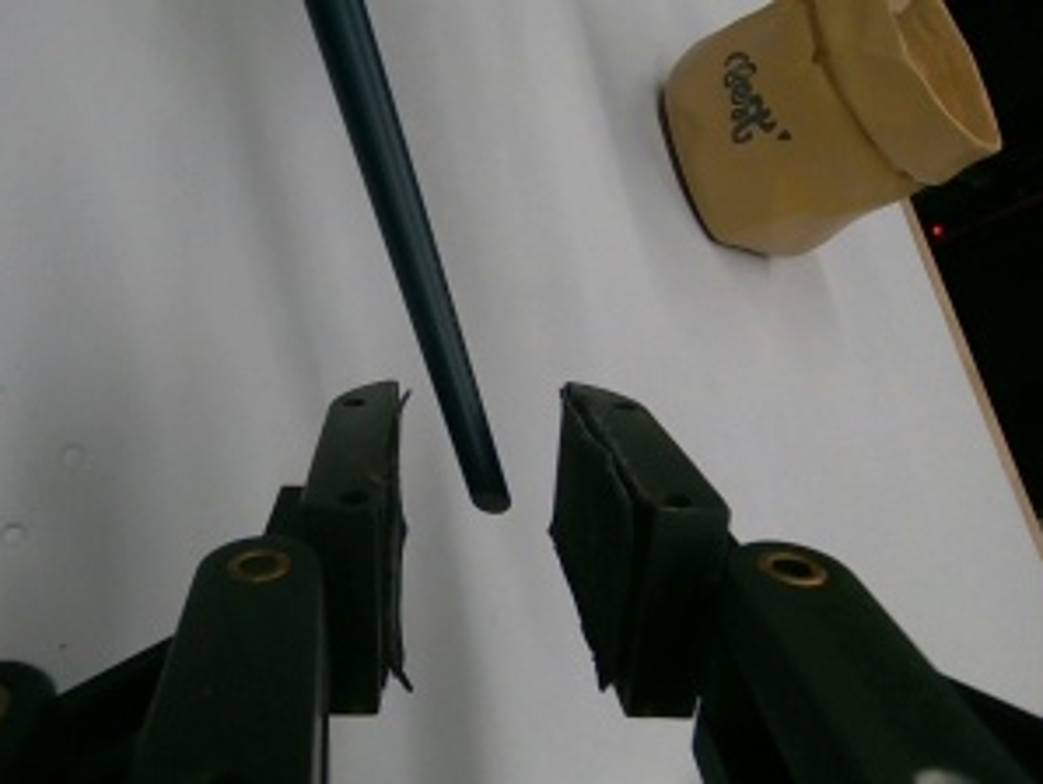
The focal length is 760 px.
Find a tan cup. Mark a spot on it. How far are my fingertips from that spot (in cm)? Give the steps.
Where the fingertips would meet: pixel (475, 463), depth: about 11.2 cm
Tan cup: pixel (820, 113), depth: about 23.1 cm
Forward = object depth - fingertip depth = 23.1 - 11.2 = 11.9 cm
Right of the fingertips: about 11.5 cm
Down from the fingertips: about -10.0 cm
Straight-line distance = sqrt(forward^2 + right^2 + down^2) = sqrt(11.9^2 + 11.5^2 + (-10.0)^2) = 19.3 cm
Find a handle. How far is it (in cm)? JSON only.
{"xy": [404, 211], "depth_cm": 9.8}
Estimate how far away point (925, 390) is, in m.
0.35
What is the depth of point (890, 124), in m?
0.22
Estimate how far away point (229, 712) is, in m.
0.05
